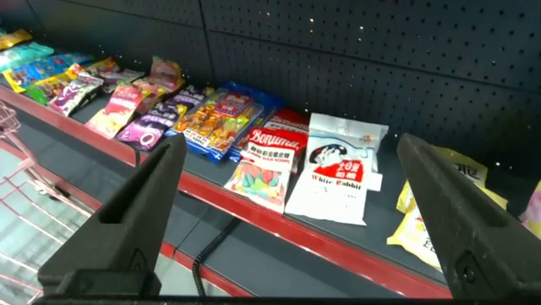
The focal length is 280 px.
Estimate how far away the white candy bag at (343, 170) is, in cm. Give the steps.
True span ~ 14.1 cm
Edge pixels: (305, 163), (381, 178)
Apparent span = sqrt((381 - 305)**2 + (178 - 163)**2) = 77 px
Distance from the camera = focal length * true span / apparent span = 280 * 14.1 / 77 = 51.3 cm
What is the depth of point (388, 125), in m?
0.62
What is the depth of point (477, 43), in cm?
44.1
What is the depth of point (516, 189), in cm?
53.0
